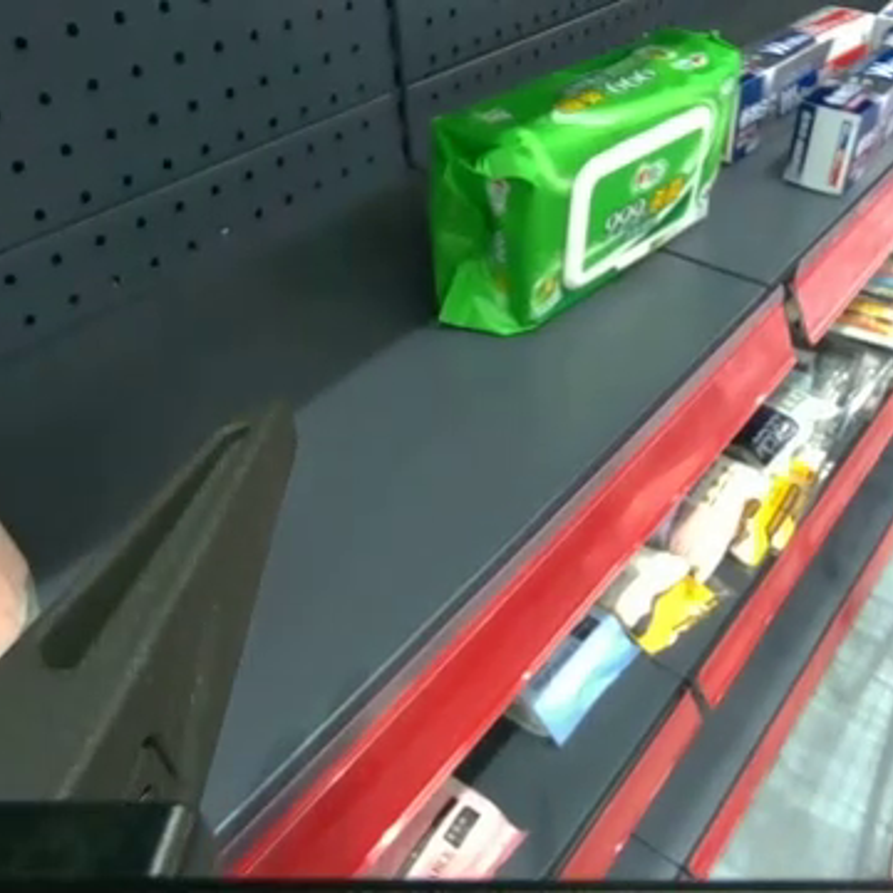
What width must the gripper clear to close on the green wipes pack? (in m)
From the image, the width of the green wipes pack is estimated at 0.111 m.
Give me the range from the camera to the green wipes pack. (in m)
From the lens, the green wipes pack is about 0.392 m away.
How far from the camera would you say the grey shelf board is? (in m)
The camera's distance to the grey shelf board comes out to 0.365 m.
